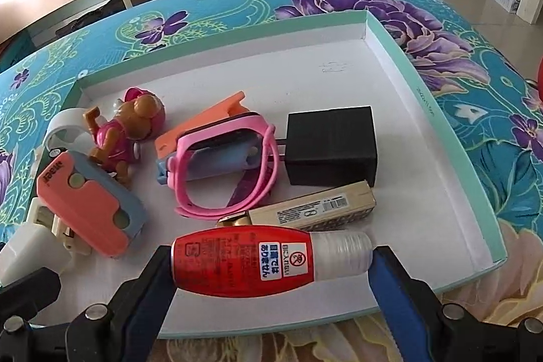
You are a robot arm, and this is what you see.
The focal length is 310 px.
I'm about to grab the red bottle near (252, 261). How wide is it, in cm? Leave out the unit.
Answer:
2.6
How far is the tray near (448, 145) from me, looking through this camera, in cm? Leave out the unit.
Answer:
16.3
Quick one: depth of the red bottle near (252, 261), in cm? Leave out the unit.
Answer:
10.4
